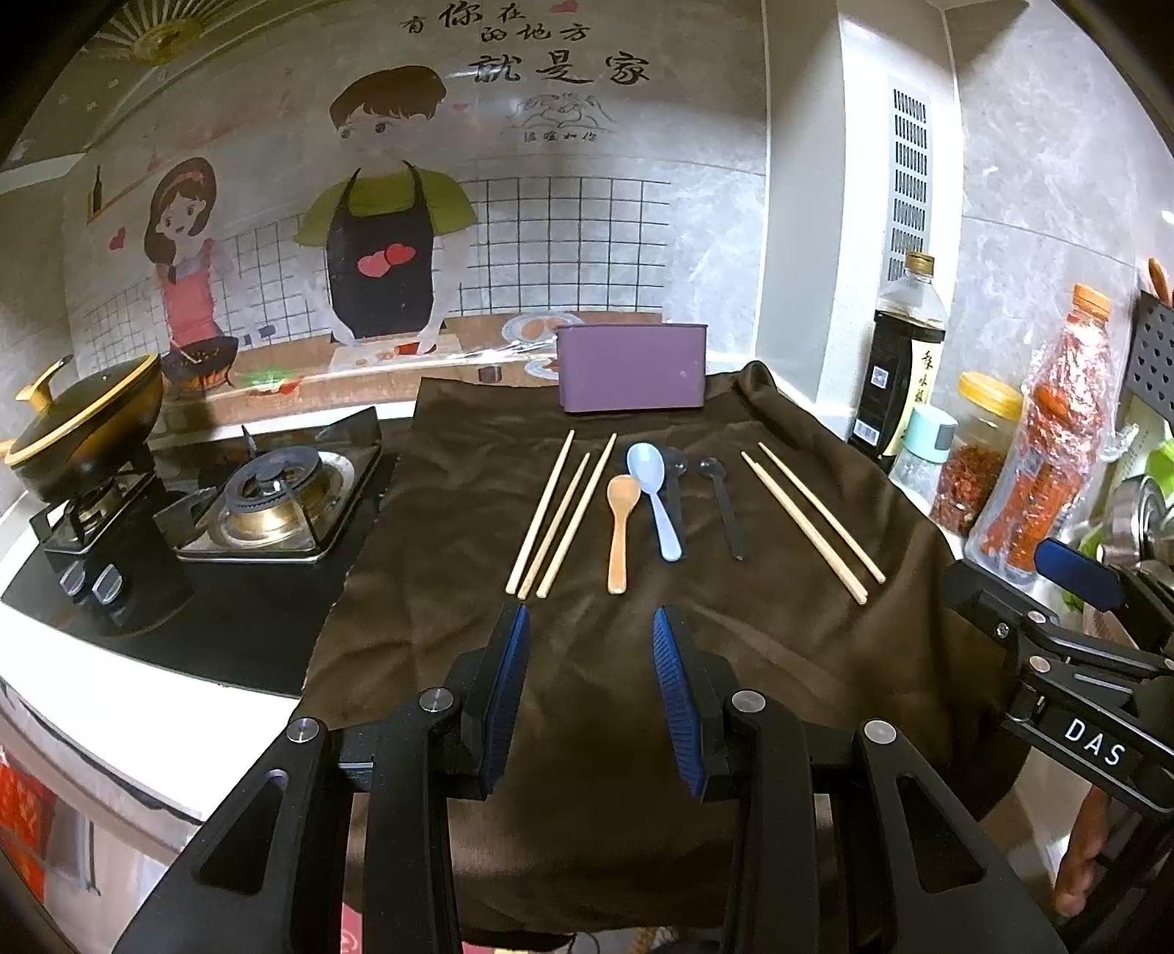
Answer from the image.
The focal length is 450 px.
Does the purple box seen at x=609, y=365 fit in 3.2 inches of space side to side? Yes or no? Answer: No
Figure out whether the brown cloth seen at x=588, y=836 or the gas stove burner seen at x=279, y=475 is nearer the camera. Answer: The brown cloth, by the look of it.
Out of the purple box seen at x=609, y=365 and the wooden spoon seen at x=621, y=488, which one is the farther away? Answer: The purple box is the more distant one.
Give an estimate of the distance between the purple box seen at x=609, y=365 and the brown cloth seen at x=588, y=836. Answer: roughly 18.7 inches
